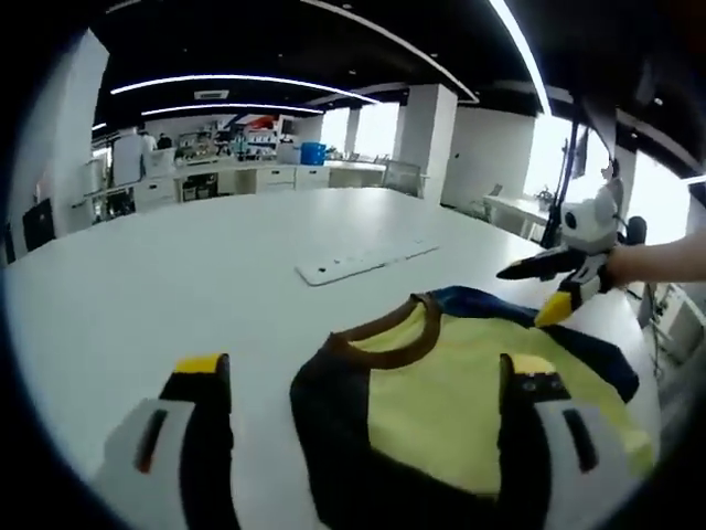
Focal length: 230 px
Is the spot at (226, 96) less than 30 ft away from where the picture was taken? Format: JSON
=> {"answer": true}
Compare the garment at (441, 409) with the spot at (171, 213): which one is closer to the camera? Format: JSON
=> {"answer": "garment at (441, 409)"}
Estimate the camera's range to the spot at (474, 96). Give it in feet. Roughly is fine. Format: JSON
=> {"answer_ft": 12}
Is the spot at (515, 207) at less than 10 ft from the camera? Format: JSON
=> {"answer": true}
Quick one: depth of the spot at (256, 75)? Give it in feet. Roughly is fine. Format: JSON
=> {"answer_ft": 11}
